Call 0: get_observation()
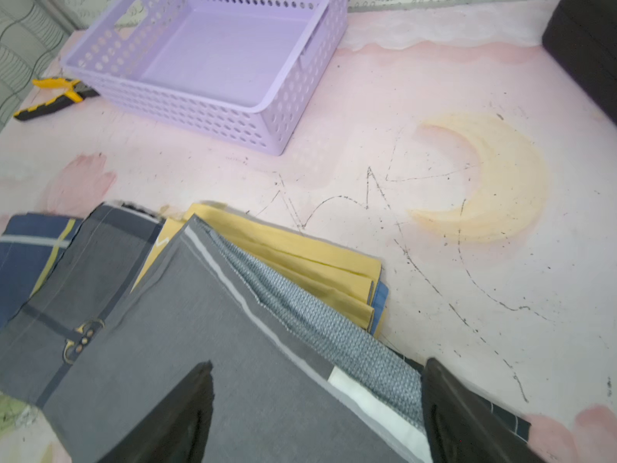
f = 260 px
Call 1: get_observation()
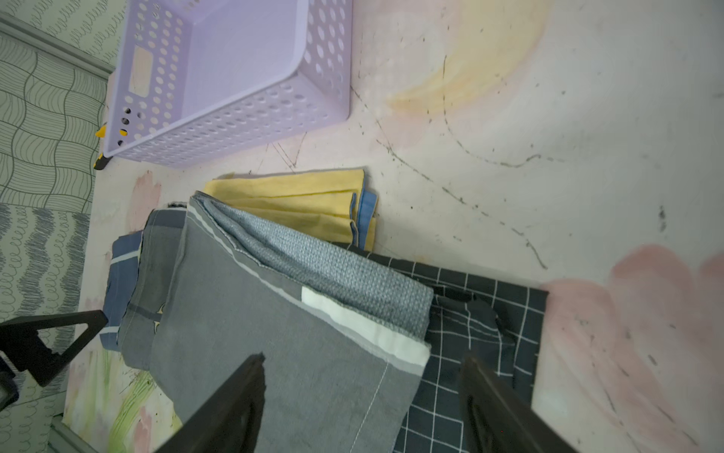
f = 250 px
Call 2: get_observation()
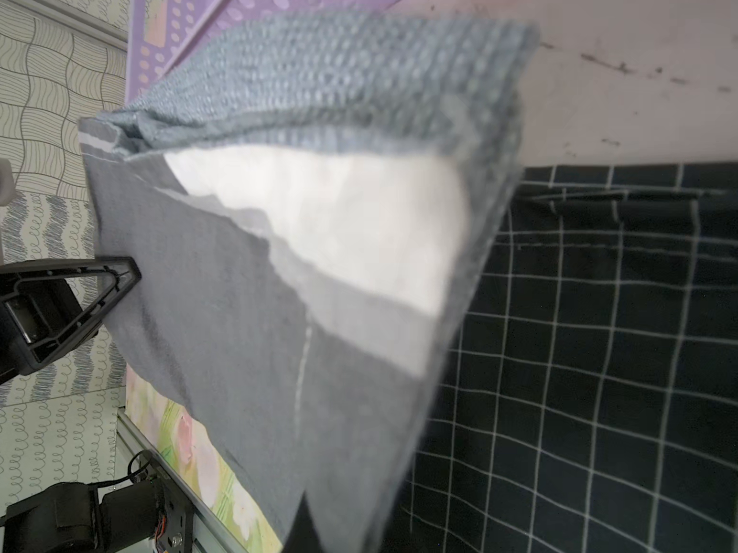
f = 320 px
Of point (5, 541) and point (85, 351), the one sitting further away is point (85, 351).
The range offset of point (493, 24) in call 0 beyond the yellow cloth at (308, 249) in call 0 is 2.9 in.
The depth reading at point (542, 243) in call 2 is 5.6 in.
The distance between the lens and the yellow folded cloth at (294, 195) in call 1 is 10.0 in.
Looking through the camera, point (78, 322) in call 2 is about 8.8 in away.
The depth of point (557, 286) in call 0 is 8.8 in.
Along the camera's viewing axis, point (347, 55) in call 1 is 9.2 in out.
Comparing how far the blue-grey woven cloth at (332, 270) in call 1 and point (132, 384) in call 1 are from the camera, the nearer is the blue-grey woven cloth at (332, 270) in call 1.
